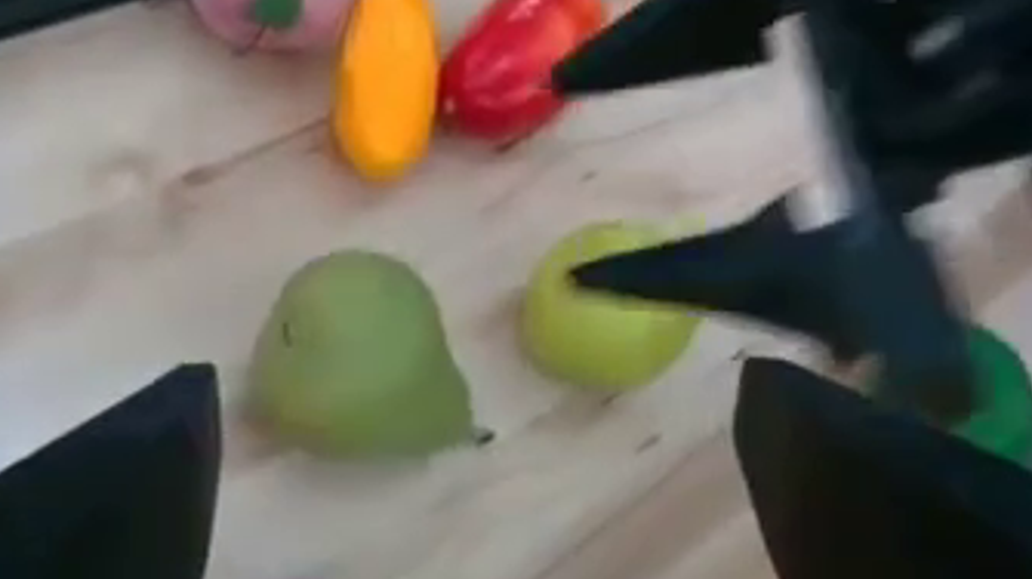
(1) gripper aperture needed for the green pear @ (355, 377)?
Solution: around 7.6cm
(2) what is distance of the green pear @ (355, 377) to the camera
Solution: around 36.8cm
